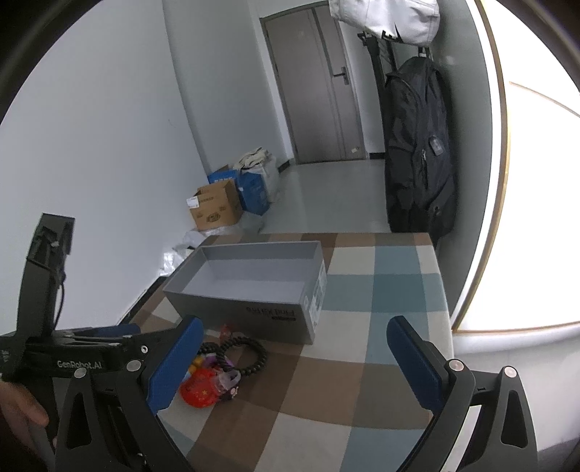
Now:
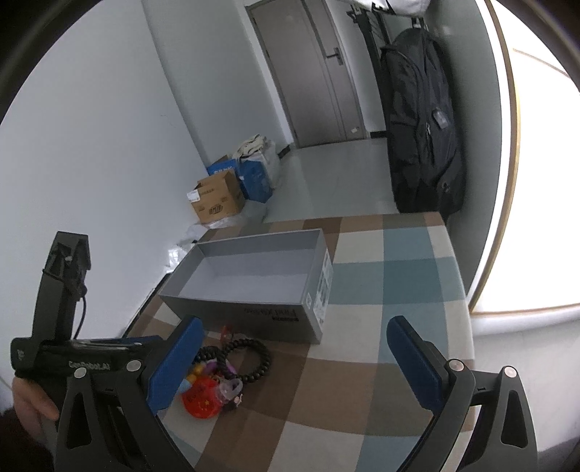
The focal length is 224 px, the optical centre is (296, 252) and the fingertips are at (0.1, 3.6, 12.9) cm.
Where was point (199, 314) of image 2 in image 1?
[199, 314]
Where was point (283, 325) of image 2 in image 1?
[281, 324]
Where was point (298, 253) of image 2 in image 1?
[296, 262]
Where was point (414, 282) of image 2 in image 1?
[401, 294]
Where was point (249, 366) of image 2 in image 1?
[246, 361]
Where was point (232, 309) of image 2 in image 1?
[234, 307]
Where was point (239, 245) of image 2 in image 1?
[240, 251]
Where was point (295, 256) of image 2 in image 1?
[293, 265]
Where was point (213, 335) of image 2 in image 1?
[212, 334]
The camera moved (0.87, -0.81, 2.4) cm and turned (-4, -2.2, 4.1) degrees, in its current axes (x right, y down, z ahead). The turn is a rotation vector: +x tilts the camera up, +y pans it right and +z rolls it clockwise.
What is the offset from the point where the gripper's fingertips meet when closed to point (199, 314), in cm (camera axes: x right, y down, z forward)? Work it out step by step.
Match in image 1: (199, 314)
Lens distortion: too large to triangulate
Depth ≈ 22.1 cm
Right of the camera ≈ -10.6 cm
Down from the camera ≈ 6.8 cm
From the fingertips = (right, down, depth) − fingertips = (-10.6, 6.8, 22.1) − (0.1, 3.6, 12.9) = (-10.7, 3.2, 9.2) cm
Between the fingers? no
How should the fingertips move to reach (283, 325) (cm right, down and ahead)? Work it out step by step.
Match in image 1: (281, 324)
Lens distortion: small
Corrected for the turn = (281, 324) rotated by (4, 2.2, -4.1) degrees = (294, 308)
Shift in y = 308 − 325 = -17 px
Pixels from centre = 308 − 252 = 56 px
Depth = (focal length × move down − pixels from centre × move ahead) / shift = (224 × (-0.81) − 56 × 2.4) / (-17) = (-181.44 − 134.4) / (-17) = -315.84 / (-17) = 18.6 cm
Right of the camera ≈ -1.1 cm
Down from the camera ≈ 6.2 cm
From the fingertips = (right, down, depth) − fingertips = (-1.1, 6.2, 18.6) − (0.1, 3.6, 12.9) = (-1.2, 2.6, 5.7) cm
Between the fingers? no
